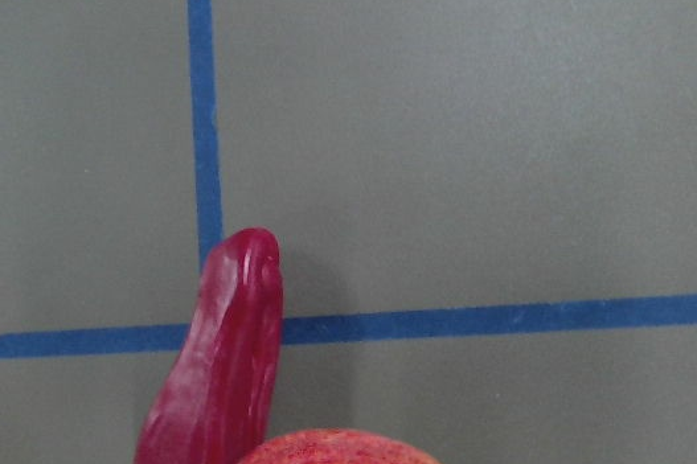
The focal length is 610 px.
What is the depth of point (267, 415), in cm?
21.3
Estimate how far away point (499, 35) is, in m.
0.227
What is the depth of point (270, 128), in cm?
23.7
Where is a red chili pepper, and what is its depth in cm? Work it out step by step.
Pixel: (206, 421)
Edges: (162, 386), (265, 425)
Span in the image = √((265 - 162)² + (425 - 386)²) = 110 px
True span ≈ 3.7 cm
Distance = focal length · true span / span in the image = 610 · 3.7 / 110 = 20.5 cm
